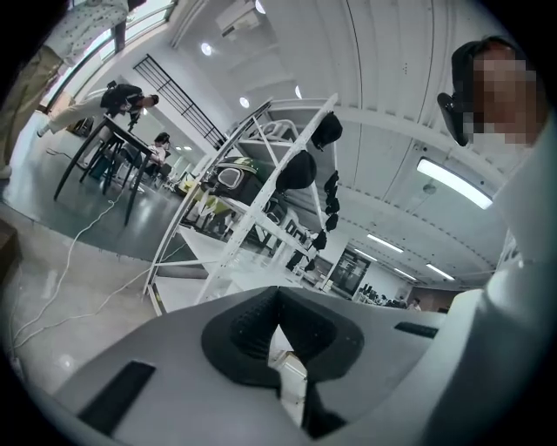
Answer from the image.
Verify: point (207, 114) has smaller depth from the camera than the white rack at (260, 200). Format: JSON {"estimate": false}
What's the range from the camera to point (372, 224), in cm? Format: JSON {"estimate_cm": 347.6}
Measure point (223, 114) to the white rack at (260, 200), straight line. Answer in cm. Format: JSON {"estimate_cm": 667.7}
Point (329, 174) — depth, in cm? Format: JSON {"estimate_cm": 128.1}
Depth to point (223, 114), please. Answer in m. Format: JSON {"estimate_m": 4.644}
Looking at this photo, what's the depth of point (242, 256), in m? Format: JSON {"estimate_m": 1.241}
